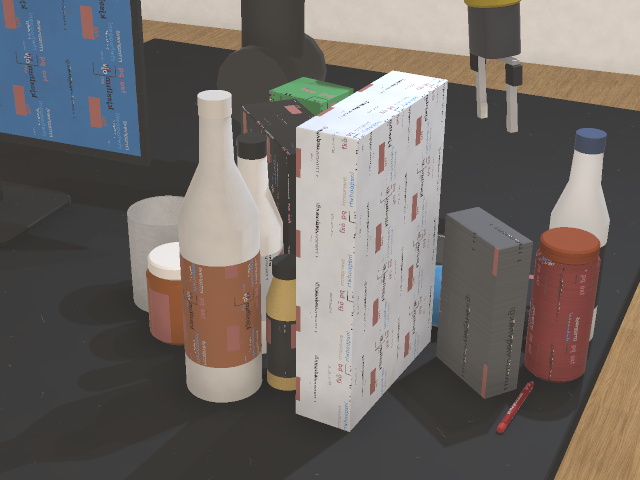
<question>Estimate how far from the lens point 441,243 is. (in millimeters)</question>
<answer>1281mm</answer>
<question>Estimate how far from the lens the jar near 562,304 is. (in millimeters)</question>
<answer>1018mm</answer>
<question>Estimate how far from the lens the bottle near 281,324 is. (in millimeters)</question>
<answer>1014mm</answer>
